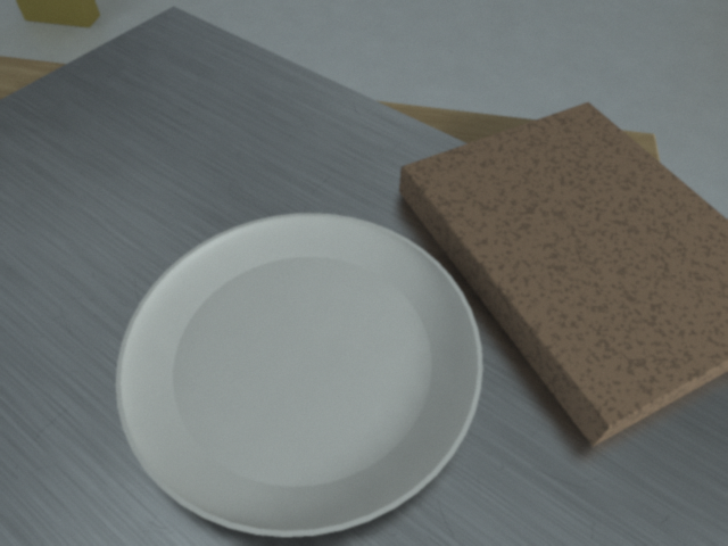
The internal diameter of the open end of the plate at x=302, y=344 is 6 in.
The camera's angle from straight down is 37 deg.
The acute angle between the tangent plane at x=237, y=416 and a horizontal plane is 0 deg.
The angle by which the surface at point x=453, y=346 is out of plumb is 67 deg.
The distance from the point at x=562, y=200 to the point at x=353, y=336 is 5 in.
